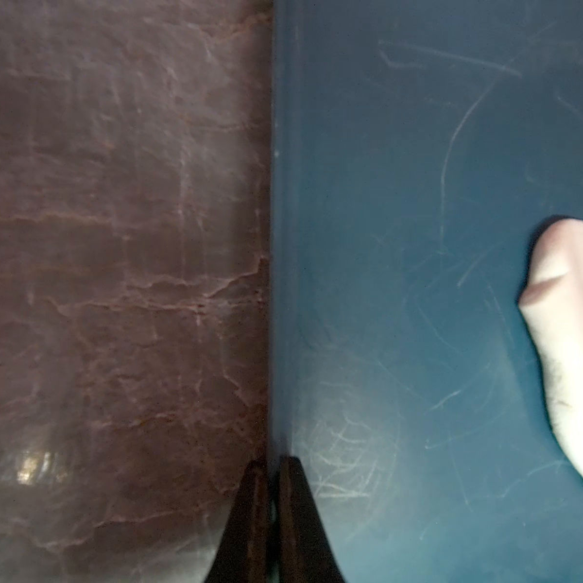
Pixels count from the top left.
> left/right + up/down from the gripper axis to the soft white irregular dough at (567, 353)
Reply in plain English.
Correction is 4 in to the right and 1 in up.
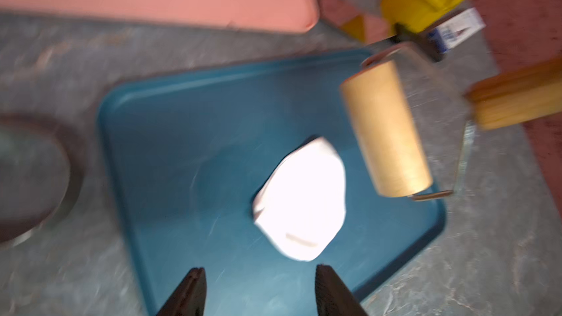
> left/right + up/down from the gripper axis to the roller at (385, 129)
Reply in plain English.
Correction is 4 in to the right and 1 in up.
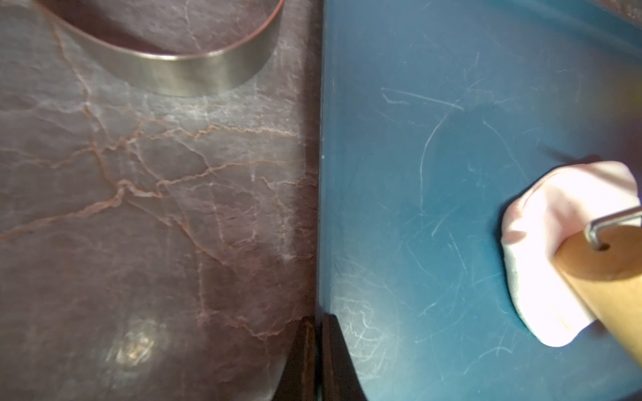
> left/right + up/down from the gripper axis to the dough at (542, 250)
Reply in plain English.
Correction is 5 in to the right and 0 in up.
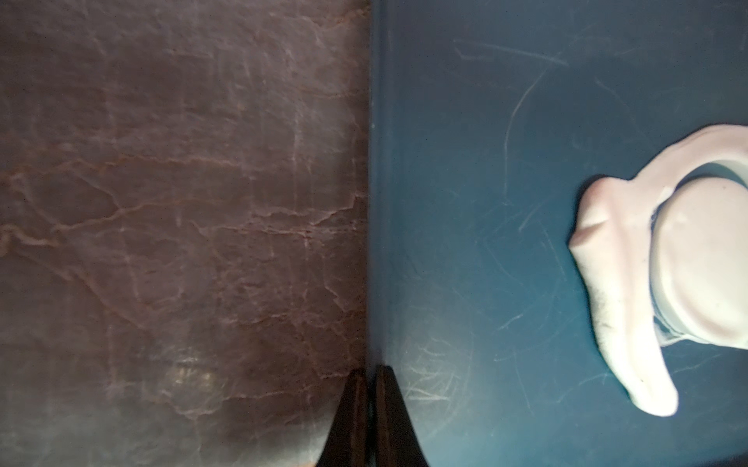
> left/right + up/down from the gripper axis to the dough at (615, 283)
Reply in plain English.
Correction is 4 in to the right and 1 in up.
